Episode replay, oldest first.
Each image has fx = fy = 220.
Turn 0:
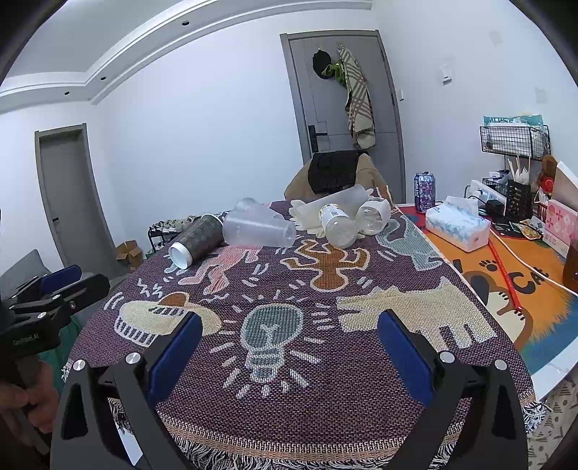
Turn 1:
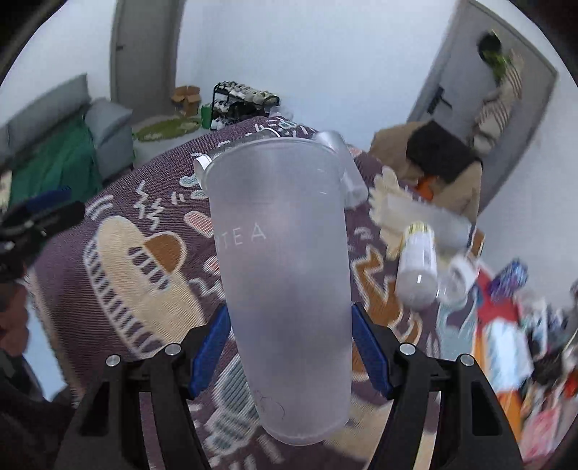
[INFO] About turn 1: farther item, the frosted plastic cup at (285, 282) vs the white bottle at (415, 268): The white bottle
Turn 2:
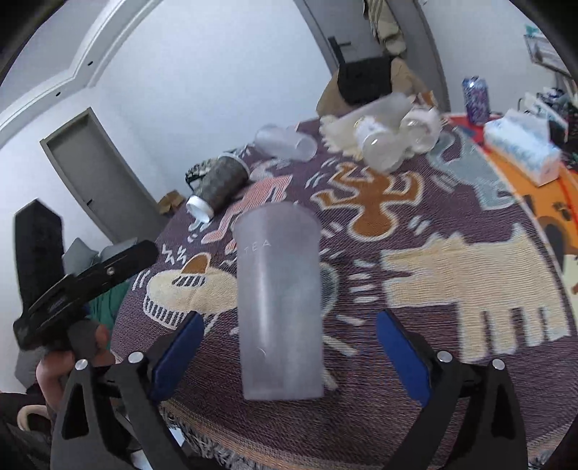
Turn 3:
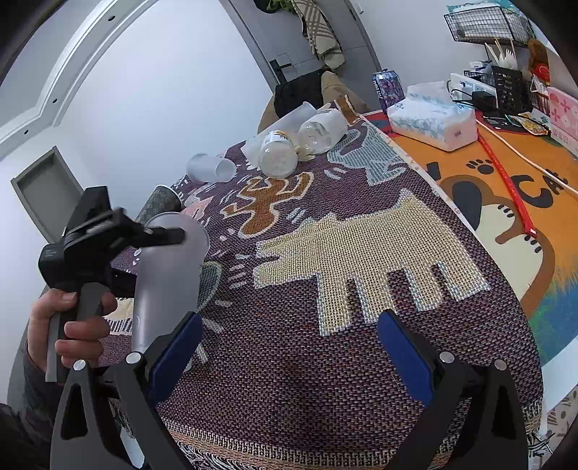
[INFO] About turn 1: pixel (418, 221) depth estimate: 0.337 m
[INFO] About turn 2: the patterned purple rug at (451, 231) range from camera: 0.187 m
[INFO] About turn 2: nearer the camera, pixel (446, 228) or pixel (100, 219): Pixel (446, 228)
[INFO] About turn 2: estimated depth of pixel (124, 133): 1.844 m
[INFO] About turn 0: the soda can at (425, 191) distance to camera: 0.513 m
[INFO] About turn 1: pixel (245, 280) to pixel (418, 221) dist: 0.347 m
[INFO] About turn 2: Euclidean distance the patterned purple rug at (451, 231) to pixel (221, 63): 1.993 m
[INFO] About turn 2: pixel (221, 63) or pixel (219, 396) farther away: Pixel (221, 63)
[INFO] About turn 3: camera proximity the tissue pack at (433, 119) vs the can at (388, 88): The tissue pack
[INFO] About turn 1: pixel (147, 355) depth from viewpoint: 0.175 m
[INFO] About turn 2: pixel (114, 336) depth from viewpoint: 0.297 m
